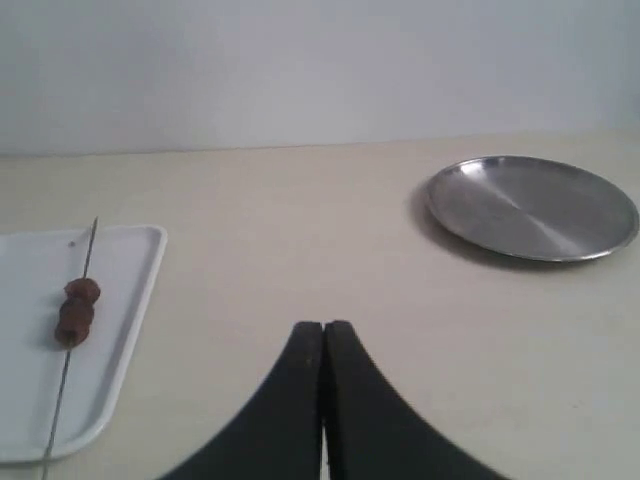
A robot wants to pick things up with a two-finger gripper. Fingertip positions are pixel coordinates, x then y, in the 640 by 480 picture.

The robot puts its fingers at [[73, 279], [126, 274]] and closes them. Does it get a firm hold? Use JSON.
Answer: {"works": false, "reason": "misses"}

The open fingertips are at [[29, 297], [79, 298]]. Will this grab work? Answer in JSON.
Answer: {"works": false, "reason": "finger_hits_object"}

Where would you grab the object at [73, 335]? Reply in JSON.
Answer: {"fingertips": [[52, 323], [109, 315]]}

